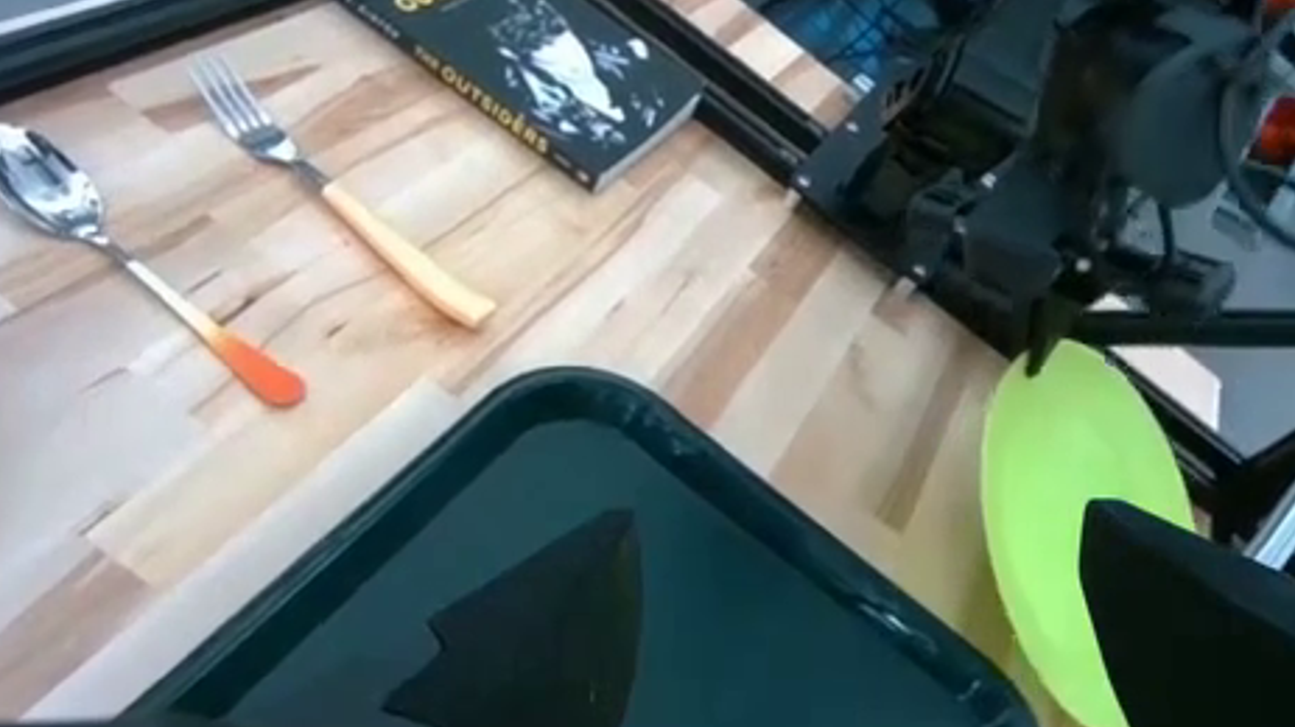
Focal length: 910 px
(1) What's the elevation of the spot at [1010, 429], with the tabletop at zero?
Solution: 6 centimetres.
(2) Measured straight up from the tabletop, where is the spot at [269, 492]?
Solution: 0 centimetres.
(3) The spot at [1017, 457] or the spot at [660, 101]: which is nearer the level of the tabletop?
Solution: The spot at [660, 101].
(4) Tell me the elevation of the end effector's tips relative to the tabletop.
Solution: 31 centimetres.
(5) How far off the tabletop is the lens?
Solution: 39 centimetres.
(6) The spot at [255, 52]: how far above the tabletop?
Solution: 0 centimetres.
